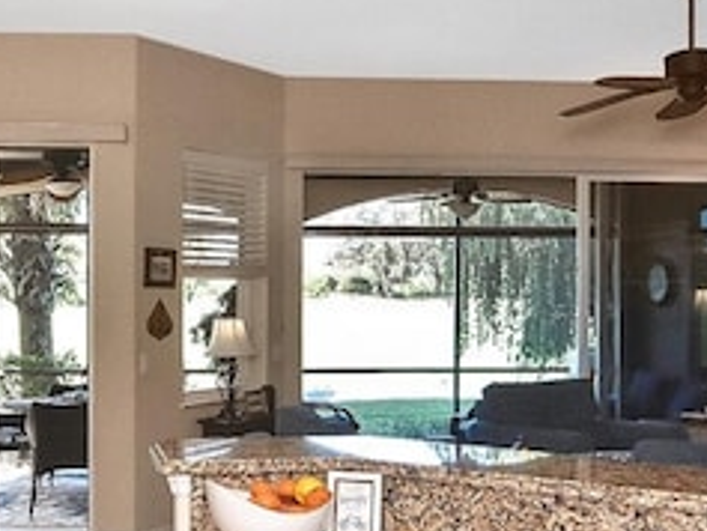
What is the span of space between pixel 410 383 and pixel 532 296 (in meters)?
1.21

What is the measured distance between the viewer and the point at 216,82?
6.31 m

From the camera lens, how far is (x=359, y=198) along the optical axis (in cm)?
823

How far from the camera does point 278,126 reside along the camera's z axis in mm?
6891

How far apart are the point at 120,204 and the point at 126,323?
66cm

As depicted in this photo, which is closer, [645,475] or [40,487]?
[645,475]

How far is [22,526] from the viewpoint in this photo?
19.8ft

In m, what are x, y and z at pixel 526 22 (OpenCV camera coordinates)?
(0.88, -1.28, 5.78)

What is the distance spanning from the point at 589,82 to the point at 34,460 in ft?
14.4

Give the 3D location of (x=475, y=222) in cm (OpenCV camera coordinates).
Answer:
(95, -35, 880)

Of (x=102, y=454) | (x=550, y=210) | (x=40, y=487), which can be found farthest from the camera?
(x=550, y=210)

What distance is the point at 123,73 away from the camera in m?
5.68

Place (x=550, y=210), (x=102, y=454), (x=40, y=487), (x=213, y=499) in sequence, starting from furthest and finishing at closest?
1. (x=550, y=210)
2. (x=40, y=487)
3. (x=102, y=454)
4. (x=213, y=499)

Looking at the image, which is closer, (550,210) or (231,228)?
(231,228)

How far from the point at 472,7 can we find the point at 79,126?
214cm

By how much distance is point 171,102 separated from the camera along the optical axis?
5.94 metres

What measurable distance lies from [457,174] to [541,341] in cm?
206

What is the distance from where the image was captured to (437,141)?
23.7ft

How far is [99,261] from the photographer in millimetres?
5647

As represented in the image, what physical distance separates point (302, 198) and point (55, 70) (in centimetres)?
204

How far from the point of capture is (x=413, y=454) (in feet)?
8.60

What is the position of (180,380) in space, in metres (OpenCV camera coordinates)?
(-1.02, 0.67, 6.02)

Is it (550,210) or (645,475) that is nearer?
(645,475)
